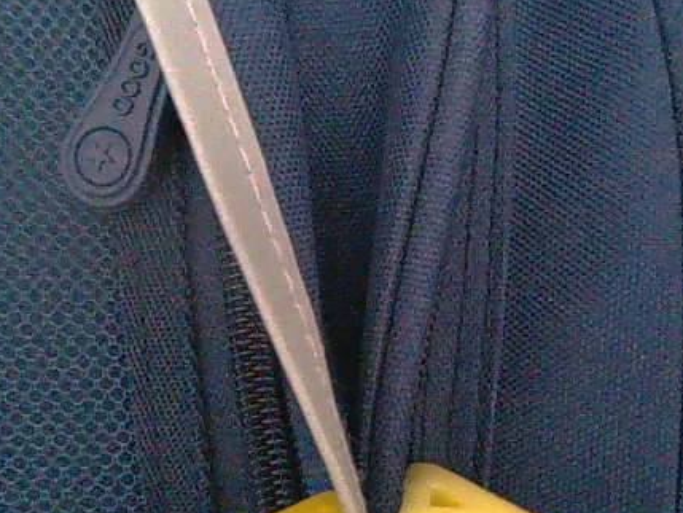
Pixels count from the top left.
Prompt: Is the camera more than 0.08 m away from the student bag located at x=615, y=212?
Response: yes

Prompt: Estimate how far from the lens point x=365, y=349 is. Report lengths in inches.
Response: 3.6 in

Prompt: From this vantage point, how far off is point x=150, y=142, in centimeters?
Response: 10.2 cm

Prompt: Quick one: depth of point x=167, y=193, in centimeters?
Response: 10.4 cm

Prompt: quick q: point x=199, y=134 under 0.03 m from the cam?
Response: no

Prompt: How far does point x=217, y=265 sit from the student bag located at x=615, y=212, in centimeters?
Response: 7.2 cm

